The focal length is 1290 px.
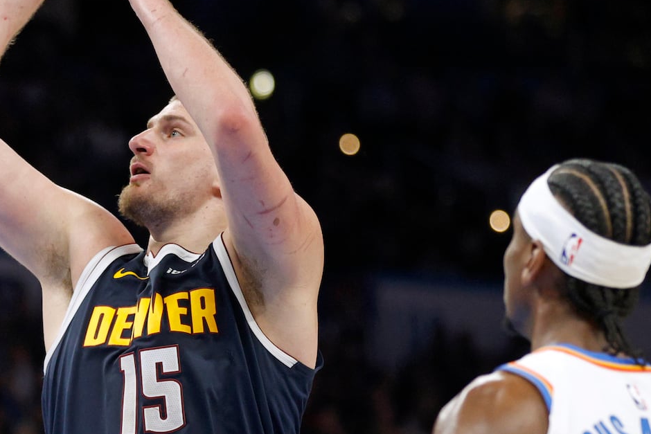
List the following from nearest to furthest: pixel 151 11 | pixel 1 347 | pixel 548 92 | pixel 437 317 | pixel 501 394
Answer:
pixel 501 394 < pixel 151 11 < pixel 1 347 < pixel 437 317 < pixel 548 92

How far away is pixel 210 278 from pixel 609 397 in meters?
1.14

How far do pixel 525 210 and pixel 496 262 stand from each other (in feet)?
43.3

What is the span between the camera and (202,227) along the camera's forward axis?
3.47 meters

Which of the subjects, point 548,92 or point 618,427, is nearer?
point 618,427

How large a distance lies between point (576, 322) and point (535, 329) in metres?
0.08

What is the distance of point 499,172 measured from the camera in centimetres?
1710

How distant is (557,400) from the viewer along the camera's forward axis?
241cm

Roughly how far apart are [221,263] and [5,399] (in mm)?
7856

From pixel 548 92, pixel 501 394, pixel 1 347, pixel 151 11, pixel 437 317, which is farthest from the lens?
pixel 548 92

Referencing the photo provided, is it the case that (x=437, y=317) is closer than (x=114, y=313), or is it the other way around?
(x=114, y=313)

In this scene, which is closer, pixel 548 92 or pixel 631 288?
pixel 631 288

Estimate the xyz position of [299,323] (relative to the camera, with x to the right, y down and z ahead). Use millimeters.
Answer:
(-64, 260, 3172)

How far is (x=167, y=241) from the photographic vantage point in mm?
3452

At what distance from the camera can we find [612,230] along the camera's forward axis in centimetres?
255

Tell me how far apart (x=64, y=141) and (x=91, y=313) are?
10729mm

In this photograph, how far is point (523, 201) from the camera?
8.80 ft

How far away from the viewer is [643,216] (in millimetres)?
2586

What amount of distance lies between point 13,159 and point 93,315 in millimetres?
550

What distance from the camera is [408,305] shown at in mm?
14967

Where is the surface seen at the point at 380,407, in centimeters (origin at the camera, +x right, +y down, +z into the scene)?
(54, 188, 1288)

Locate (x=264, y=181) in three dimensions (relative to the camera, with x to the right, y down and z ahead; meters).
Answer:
(-0.14, -0.08, 2.98)

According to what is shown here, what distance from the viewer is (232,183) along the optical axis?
298cm
